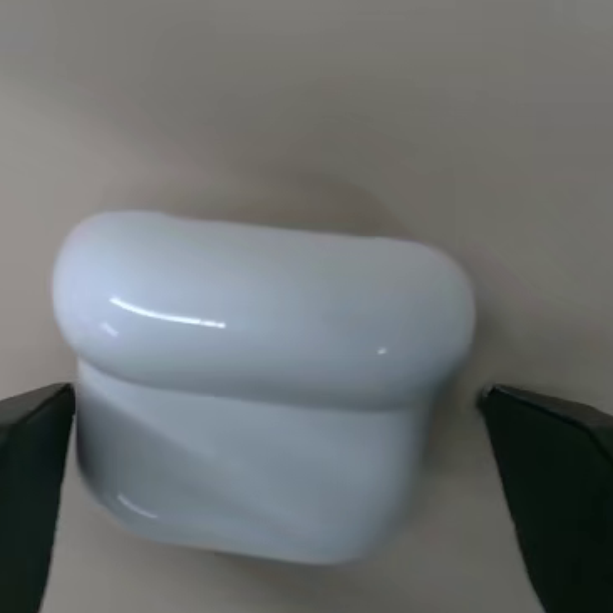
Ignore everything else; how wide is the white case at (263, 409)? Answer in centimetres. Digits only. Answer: 4.8
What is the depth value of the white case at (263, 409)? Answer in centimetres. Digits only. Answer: 8.7
